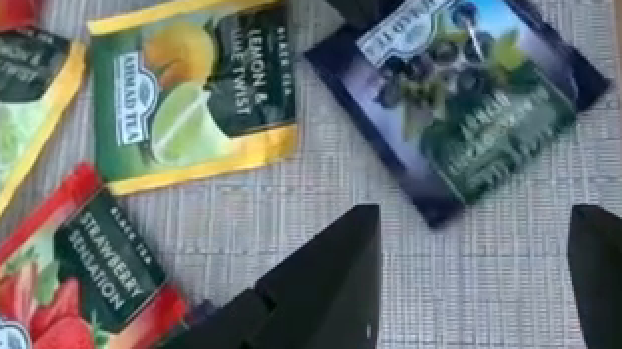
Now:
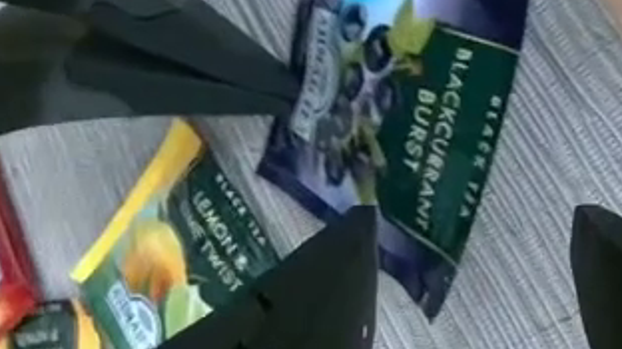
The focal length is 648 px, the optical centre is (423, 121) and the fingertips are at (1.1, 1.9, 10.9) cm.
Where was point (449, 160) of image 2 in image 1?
[496, 145]
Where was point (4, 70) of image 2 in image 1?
out of view
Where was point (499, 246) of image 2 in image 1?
[508, 212]
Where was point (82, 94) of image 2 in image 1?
out of view
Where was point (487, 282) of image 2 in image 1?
[491, 230]
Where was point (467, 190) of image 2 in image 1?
[499, 169]
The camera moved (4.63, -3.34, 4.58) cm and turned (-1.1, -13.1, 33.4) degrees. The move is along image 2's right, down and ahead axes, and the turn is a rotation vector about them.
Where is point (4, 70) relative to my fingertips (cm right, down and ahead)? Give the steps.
In image 1: out of view, so can't triangulate
Depth by eye ≈ 13.7 cm
Right of the camera = (x - centre x) * depth / focal length = (4 - 423) * 13.7 / 648 = -8.9 cm
Down from the camera = (y - centre y) * depth / focal length = (70 - 121) * 13.7 / 648 = -1.1 cm
Offset = (right, down, depth) - fingertips = (-8.9, -1.1, 13.7) - (1.1, 1.9, 10.9) = (-10.0, -3.0, 2.8) cm
Would the fingertips close on that exact spot? no
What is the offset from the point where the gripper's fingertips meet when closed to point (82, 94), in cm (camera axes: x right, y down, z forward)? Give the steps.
In image 1: out of view, so can't triangulate
Depth by eye ≈ 15.0 cm
Right of the camera = (x - centre x) * depth / focal length = (82 - 423) * 15.0 / 648 = -7.9 cm
Down from the camera = (y - centre y) * depth / focal length = (94 - 121) * 15.0 / 648 = -0.6 cm
Offset = (right, down, depth) - fingertips = (-7.9, -0.6, 15.0) - (1.1, 1.9, 10.9) = (-9.0, -2.5, 4.1) cm
Would the fingertips close on that exact spot? no
